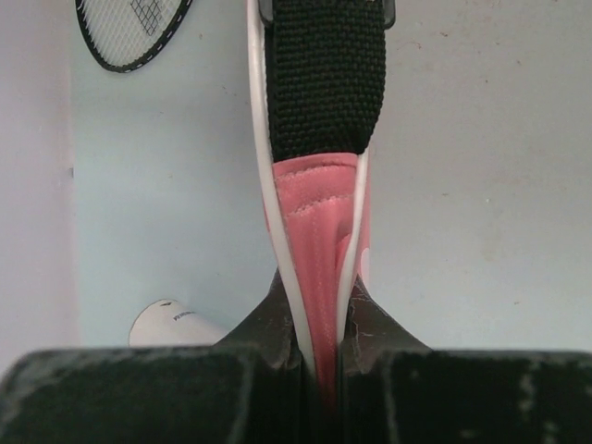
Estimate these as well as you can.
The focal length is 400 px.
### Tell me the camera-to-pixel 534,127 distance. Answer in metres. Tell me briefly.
Looking through the camera, pixel 534,127 is about 0.223 m away.

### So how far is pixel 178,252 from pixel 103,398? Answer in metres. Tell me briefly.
The distance of pixel 178,252 from pixel 103,398 is about 0.431 m.

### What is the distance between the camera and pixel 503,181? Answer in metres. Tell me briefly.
In camera coordinates, pixel 503,181 has a depth of 0.237 m.

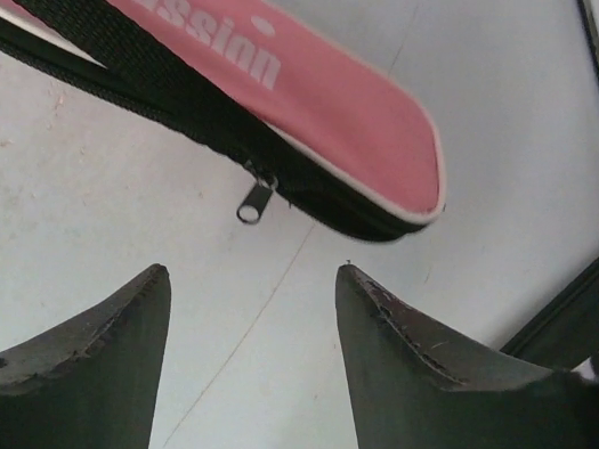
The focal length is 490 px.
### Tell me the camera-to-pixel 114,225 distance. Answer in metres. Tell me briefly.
Looking through the camera, pixel 114,225 is about 0.211 m away.

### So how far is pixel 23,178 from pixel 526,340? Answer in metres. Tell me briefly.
The distance of pixel 23,178 from pixel 526,340 is about 0.260 m.

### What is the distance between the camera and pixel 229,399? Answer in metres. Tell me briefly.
In camera coordinates, pixel 229,399 has a depth of 0.222 m.

